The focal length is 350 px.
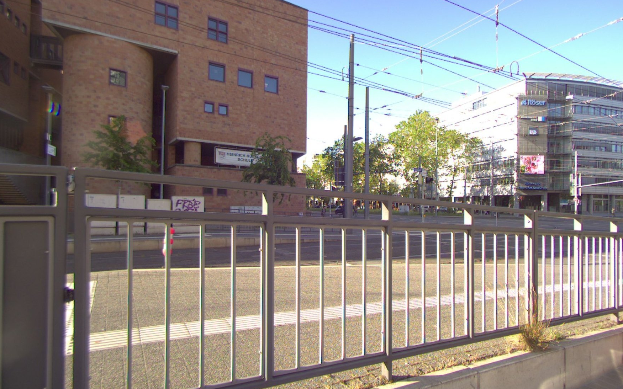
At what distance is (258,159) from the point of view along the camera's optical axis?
26299 millimetres

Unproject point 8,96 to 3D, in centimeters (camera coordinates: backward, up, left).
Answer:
(-2971, 777, 2504)

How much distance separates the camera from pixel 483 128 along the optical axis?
7372 cm

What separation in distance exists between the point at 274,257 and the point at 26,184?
2990 centimetres

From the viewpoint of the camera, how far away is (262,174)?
2623 centimetres

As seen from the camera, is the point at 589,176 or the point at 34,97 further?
the point at 589,176

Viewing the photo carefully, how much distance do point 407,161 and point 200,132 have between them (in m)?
50.8

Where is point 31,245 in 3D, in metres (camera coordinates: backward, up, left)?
(-9.00, -1.25, 7.09)

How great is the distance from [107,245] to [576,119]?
263ft

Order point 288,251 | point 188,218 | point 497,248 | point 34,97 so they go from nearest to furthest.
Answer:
point 288,251 < point 497,248 < point 188,218 < point 34,97

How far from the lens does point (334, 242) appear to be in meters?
12.5

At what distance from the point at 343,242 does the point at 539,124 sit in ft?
224

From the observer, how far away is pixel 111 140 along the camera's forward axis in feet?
71.1

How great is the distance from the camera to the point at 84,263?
7.82 metres

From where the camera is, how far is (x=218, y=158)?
3021 centimetres

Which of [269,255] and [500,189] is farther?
[500,189]

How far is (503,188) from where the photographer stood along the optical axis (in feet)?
223

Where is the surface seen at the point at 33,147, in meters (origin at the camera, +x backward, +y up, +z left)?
(-34.33, 4.32, 26.71)

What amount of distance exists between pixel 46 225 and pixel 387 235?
12.5 metres

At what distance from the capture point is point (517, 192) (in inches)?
2578

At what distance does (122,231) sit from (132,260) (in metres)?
4.85

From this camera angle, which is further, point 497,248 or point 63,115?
point 63,115

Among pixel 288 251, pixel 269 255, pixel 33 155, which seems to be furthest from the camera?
pixel 33 155
